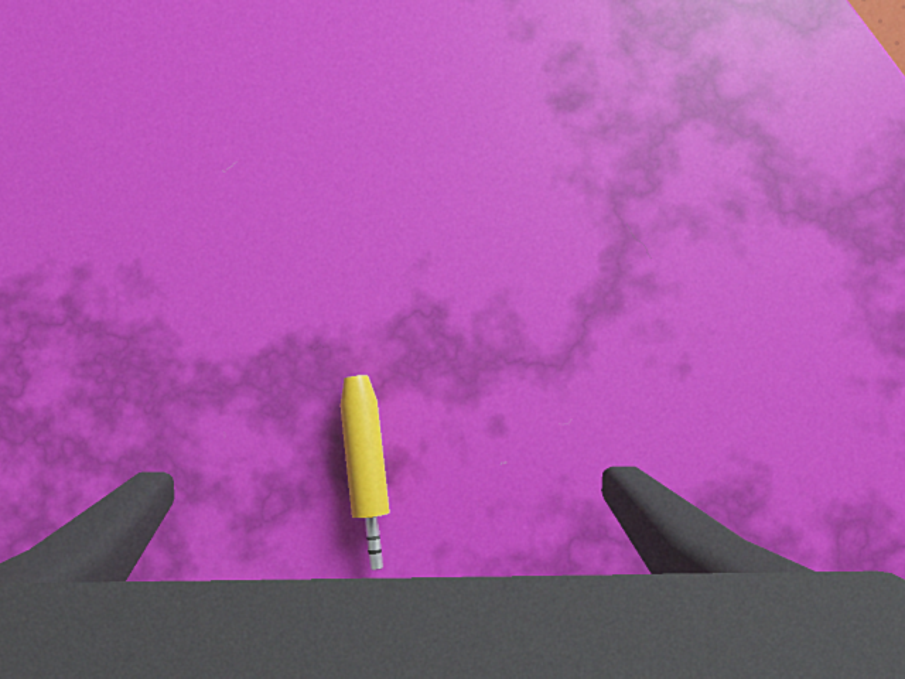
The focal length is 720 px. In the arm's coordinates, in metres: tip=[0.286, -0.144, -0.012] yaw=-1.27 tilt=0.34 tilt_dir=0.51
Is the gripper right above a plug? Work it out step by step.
Plug: pixel (365, 460)
Going straight down, the gripper lands at: (402, 469)
Offset right in the image ≈ -0.010 m
Offset up in the image ≈ 0.003 m
Image right, in the arm's axes = (cos(yaw), sin(yaw)) = (cos(-1.27), sin(-1.27)) = (0.296, -0.955)
Image up, in the arm's axes = (-sin(yaw), cos(yaw)) = (0.955, 0.296)
Move = offset right × image right + offset up × image up = -0.010 × (0.296, -0.955) + 0.003 × (0.955, 0.296) = (0.000, 0.010) m
Goal = tip + move = (0.286, -0.144) + (0.000, 0.010) = (0.286, -0.134) m
Distance to move = √(0.000² + 0.010²) = 0.010 m
Lined up (within 0.02 m)? 0.010 < 0.02, so yes
